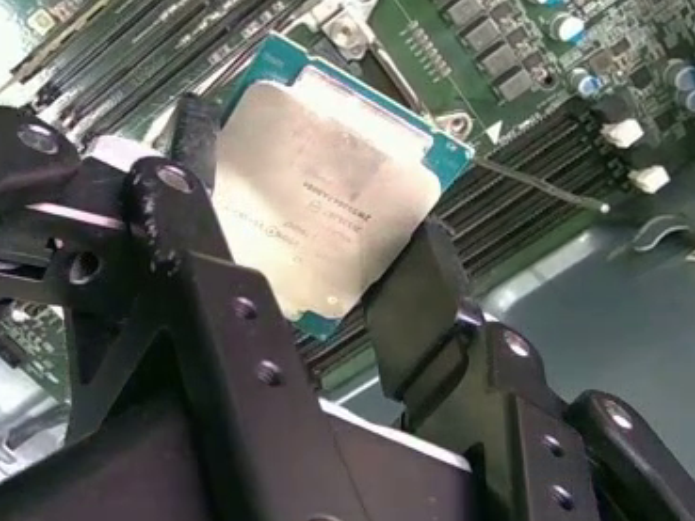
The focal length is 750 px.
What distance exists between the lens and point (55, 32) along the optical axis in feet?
0.750

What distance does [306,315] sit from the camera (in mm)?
156

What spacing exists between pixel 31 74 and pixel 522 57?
6.41 inches

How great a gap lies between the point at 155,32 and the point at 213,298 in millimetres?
174

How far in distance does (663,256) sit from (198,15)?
0.567ft

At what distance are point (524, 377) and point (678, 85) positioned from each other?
0.586 feet

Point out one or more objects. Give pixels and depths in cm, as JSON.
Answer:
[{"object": "cpu", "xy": [338, 194], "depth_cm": 14.1}]

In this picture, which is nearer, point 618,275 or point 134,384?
point 134,384

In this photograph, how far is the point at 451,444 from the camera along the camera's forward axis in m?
0.109

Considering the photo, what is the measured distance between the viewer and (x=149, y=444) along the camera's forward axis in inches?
2.78

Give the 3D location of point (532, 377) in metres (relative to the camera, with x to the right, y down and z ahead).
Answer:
(0.028, 0.018, 0.118)

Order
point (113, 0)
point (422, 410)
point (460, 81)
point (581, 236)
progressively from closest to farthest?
point (422, 410)
point (113, 0)
point (460, 81)
point (581, 236)

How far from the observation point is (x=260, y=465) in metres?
0.066

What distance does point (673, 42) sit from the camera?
258mm

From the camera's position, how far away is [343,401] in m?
0.301

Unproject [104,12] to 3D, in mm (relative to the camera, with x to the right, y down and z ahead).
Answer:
(-77, -79, 227)

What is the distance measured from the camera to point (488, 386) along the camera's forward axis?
11.1 cm
